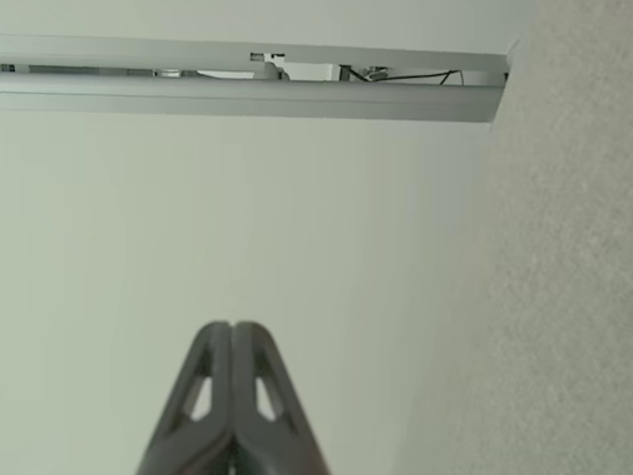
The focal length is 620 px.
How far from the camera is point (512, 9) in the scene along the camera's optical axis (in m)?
0.648

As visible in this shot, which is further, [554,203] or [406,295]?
[406,295]

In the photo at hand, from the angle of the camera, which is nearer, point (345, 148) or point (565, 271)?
point (565, 271)

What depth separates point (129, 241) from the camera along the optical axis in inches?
29.61

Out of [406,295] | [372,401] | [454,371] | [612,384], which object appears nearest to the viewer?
[612,384]

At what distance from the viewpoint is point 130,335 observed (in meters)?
0.825

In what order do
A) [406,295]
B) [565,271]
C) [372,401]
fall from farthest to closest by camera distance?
[372,401], [406,295], [565,271]

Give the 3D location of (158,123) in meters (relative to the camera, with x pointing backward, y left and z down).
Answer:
(-0.683, 0.176, -0.127)

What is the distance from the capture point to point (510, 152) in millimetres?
349

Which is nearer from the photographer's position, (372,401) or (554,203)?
(554,203)

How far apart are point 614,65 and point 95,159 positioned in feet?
1.908

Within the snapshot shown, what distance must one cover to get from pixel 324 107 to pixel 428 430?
0.377 meters

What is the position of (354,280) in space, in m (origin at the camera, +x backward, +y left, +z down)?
(-0.793, -0.047, 0.054)

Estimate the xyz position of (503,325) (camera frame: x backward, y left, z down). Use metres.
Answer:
(-0.324, -0.095, 0.045)

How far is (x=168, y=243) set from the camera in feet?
2.479

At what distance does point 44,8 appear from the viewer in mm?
619

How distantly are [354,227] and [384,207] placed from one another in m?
0.042

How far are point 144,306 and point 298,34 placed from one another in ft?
1.293

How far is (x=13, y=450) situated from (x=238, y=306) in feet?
1.637

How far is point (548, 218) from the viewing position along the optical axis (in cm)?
28.6

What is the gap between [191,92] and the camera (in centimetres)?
66.7

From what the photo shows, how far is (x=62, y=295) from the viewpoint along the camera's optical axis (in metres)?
0.789

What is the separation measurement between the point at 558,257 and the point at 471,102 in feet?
1.475
